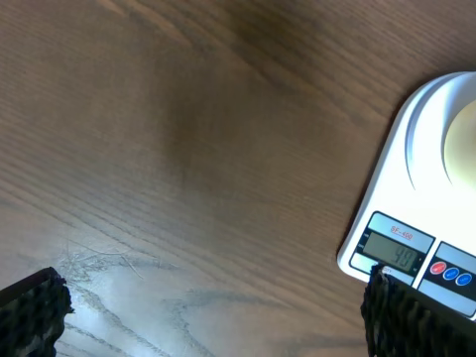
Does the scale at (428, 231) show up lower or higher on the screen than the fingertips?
Higher.
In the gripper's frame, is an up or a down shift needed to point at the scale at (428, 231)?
Down.
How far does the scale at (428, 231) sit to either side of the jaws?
19.0 cm to the right.
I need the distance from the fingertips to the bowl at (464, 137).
Roughly 25.0 cm.
